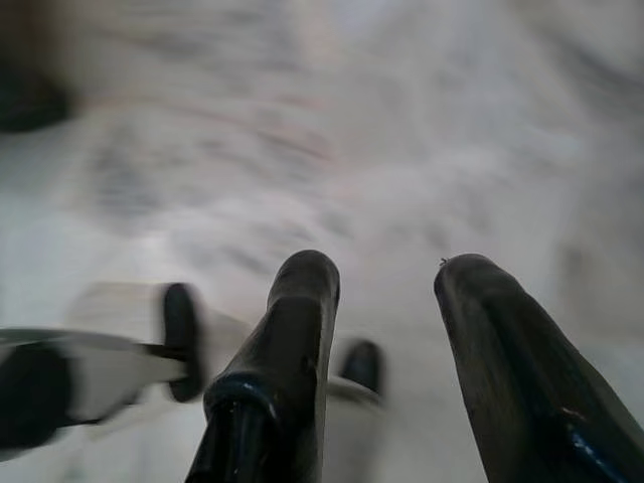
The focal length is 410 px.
**how far the surface at column 99, row 242 from the surface at column 222, row 330**
About 339 mm

**how far the surface at column 144, row 113 from the surface at column 134, row 354**
About 551 mm

**how far the surface at column 558, row 117 from the surface at column 215, row 403**
About 874 mm

**Which of the surface at column 222, row 330 and the surface at column 144, row 113 is at the front, depth-wise?**
The surface at column 222, row 330

